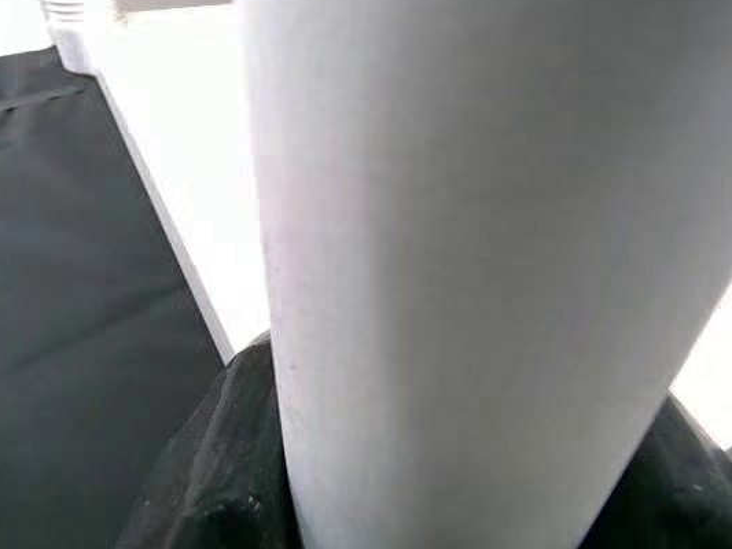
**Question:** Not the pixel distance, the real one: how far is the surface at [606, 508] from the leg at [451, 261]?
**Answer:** about 1.3 in

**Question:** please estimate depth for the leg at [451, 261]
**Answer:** about 2.0 in

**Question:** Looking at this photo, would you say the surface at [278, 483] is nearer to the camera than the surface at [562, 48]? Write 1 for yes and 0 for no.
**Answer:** 0

